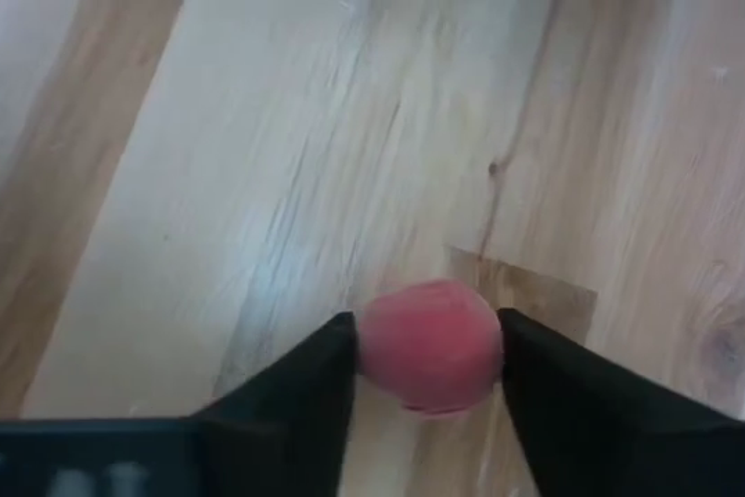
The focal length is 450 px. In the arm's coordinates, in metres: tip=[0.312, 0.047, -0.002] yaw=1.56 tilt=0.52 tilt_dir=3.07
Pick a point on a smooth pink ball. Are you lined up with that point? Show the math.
Smooth pink ball: at (428, 328)
Where the gripper would land: (424, 330)
Gap right in the image ≈ -0.002 m
Gap up in the image ≈ 0.001 m
Image right, in the arm's axes = (cos(yaw), sin(yaw)) = (cos(1.56), sin(1.56)) = (0.011, 1.000)
Image up, in the arm's axes = (-sin(yaw), cos(yaw)) = (-1.000, 0.011)
Move = gap right × image right + gap up × image up = -0.002 × (0.011, 1.000) + 0.001 × (-1.000, 0.011) = (-0.001, -0.002) m
New position = tip + move = (0.312, 0.047) + (-0.001, -0.002) = (0.311, 0.045) m
Distance to move = √((-0.001)² + (-0.002)²) = 0.002 m
Lined up (within 0.02 m)? 0.002 < 0.02, so yes
